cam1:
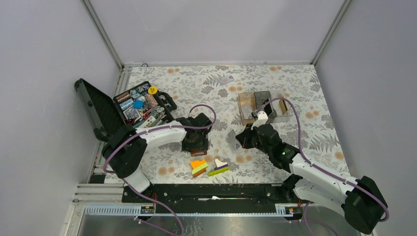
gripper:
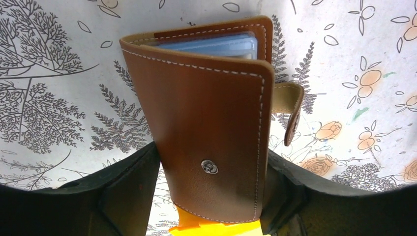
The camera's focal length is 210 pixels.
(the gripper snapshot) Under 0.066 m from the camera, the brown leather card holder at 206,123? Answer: no
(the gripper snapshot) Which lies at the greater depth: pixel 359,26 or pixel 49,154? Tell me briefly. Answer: Looks like pixel 49,154.
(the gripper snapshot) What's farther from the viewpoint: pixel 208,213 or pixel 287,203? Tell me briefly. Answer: Pixel 208,213 is deeper.
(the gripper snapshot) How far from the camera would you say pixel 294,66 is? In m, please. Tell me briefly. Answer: 0.125 m or so.
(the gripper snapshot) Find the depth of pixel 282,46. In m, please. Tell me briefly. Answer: About 0.117 m.
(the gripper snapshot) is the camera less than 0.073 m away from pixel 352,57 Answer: no
